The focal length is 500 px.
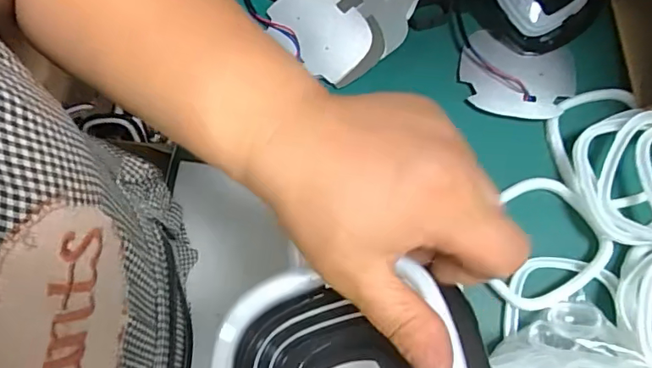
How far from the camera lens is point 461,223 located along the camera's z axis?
201mm

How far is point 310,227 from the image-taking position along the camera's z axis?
0.212m

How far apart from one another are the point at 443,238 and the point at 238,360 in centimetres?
12.9

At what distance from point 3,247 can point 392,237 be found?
0.477 feet

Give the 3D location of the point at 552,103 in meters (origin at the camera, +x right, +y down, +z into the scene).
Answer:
(0.249, -0.089, 0.551)

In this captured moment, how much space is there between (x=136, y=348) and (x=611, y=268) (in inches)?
17.95

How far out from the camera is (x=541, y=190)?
0.526 meters

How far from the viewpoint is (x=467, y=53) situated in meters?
0.577

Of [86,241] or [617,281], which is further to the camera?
[617,281]

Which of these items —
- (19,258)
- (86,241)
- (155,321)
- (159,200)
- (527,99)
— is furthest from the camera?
(527,99)

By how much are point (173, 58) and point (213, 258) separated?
1.008ft

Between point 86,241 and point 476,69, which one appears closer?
point 86,241

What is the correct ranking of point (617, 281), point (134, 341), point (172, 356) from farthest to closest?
point (617, 281) > point (172, 356) > point (134, 341)

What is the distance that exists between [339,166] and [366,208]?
2.0cm

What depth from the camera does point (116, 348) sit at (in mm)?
249

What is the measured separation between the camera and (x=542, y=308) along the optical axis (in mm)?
481

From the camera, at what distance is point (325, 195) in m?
0.206

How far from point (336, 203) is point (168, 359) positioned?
0.623 feet

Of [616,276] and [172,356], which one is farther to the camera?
[616,276]

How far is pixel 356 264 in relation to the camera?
20.9cm

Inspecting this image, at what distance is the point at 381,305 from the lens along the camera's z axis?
210 mm

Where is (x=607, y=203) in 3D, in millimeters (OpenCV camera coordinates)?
(279, 19, 497)

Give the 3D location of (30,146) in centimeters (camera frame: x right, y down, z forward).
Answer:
(-11.5, -1.5, 19.4)
